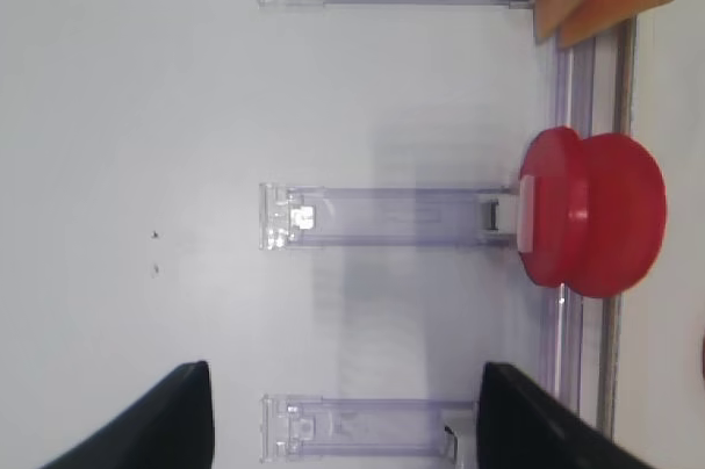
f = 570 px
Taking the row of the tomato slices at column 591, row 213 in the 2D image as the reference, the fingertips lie below it.
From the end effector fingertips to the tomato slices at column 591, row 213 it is 7.3 inches.
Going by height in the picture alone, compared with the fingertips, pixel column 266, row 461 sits lower.
